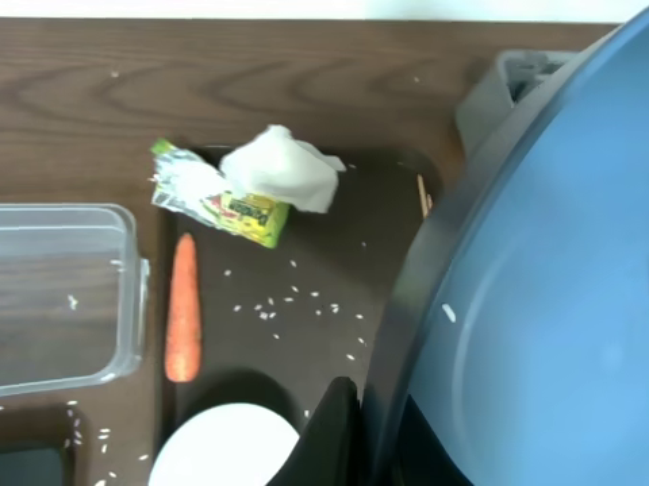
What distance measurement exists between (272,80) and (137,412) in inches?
14.79

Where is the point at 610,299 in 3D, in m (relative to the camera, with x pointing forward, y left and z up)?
(0.132, -0.092, -0.018)

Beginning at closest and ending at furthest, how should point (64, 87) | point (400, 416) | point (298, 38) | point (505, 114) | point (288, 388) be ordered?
point (400, 416) < point (288, 388) < point (505, 114) < point (64, 87) < point (298, 38)

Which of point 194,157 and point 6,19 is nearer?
point 194,157

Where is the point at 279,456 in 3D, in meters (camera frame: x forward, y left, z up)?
(0.363, 0.036, -0.175)

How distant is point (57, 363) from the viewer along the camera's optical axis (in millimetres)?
395

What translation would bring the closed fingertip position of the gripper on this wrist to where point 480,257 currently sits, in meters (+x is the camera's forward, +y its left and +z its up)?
(0.017, -0.032, 0.030)

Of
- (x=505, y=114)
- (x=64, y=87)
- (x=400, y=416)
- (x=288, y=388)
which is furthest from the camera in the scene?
(x=64, y=87)

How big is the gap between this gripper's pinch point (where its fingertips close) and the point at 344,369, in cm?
34.2

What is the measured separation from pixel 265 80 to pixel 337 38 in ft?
0.381

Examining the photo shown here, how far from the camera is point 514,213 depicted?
110 mm

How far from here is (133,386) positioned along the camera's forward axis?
398 mm

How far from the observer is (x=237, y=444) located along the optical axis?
14.65 inches

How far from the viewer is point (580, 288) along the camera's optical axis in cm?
12.8

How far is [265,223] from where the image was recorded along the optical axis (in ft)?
1.500

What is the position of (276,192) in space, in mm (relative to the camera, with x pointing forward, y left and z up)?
(455, 48, 52)

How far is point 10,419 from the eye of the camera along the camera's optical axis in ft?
1.244

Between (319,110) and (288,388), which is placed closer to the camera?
(288,388)

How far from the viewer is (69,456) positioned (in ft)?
1.232

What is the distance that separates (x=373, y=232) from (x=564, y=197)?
14.26 inches

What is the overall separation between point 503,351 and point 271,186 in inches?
14.03

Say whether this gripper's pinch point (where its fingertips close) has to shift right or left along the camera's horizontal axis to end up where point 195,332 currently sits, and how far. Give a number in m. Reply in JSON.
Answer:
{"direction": "left", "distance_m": 0.121}

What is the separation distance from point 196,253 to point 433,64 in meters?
0.386

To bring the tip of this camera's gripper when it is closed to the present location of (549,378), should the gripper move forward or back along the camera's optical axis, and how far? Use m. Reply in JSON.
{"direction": "forward", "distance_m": 0.038}

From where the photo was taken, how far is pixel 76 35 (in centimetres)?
50.5

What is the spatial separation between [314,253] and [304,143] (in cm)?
11.5

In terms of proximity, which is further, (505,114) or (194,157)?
(505,114)
